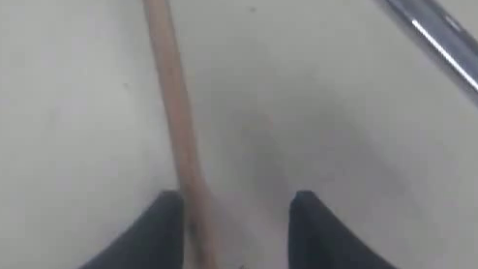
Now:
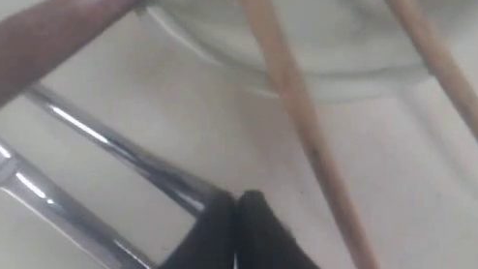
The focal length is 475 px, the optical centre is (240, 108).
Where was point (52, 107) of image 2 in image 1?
out of view
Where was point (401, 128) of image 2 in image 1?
out of view
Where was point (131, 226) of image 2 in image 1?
[474, 7]
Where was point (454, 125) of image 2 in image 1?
out of view
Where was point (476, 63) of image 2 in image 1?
out of view
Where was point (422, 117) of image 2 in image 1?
out of view
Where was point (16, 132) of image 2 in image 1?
out of view
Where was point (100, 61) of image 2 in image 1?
out of view
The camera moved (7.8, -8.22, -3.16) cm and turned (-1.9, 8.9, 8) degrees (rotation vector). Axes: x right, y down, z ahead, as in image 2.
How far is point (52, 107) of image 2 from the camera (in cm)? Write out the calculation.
In image 1: out of view, so can't triangulate
Depth ≈ 16.6 cm
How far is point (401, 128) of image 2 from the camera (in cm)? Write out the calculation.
In image 1: out of view, so can't triangulate
Depth ≈ 18.4 cm
